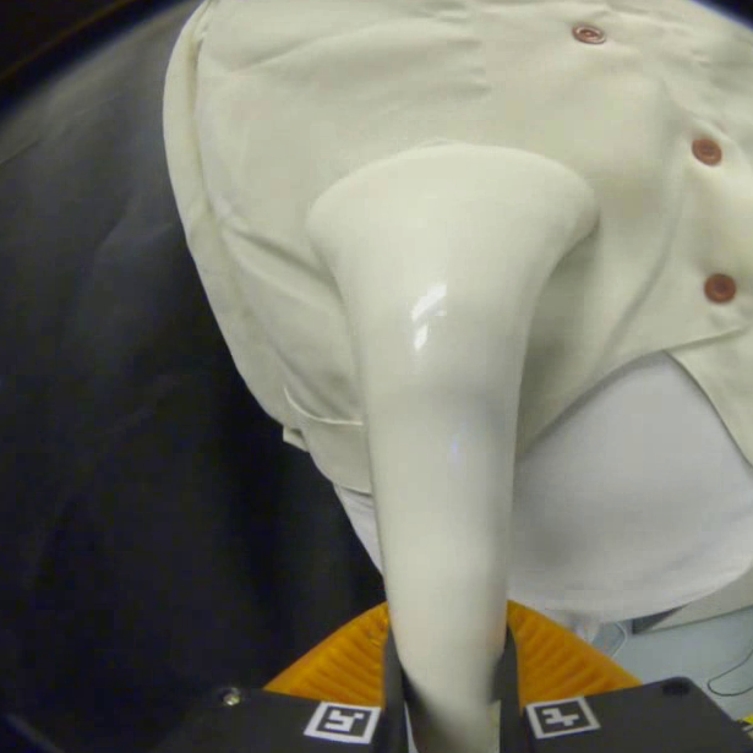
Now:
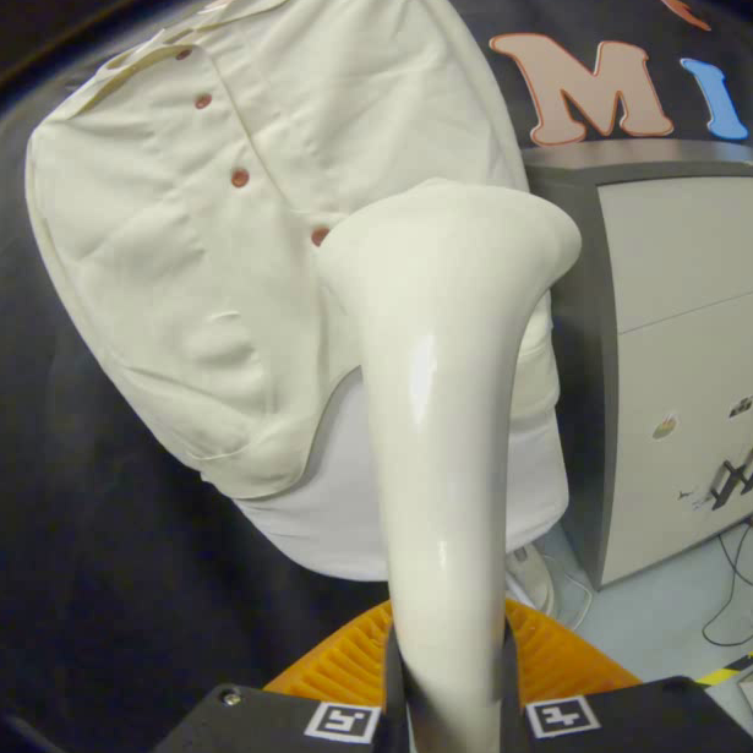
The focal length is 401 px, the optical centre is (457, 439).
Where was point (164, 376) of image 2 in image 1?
[303, 259]
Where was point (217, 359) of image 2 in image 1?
hidden
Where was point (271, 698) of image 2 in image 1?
on the gripper
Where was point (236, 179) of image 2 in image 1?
[583, 34]
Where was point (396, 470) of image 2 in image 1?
moved
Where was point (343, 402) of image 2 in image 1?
[605, 392]
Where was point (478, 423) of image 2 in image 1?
moved
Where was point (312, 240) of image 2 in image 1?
[683, 150]
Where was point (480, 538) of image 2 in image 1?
moved
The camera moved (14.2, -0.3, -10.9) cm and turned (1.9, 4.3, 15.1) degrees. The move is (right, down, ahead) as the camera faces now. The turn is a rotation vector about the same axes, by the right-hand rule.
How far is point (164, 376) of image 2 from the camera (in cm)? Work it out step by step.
Same point in image 1: (303, 259)
Lens distortion: too large to triangulate
Depth by eye ≈ 26.3 cm
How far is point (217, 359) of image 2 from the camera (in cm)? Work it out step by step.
Same point in image 1: hidden, so can't triangulate
Depth by eye ≈ 26.8 cm
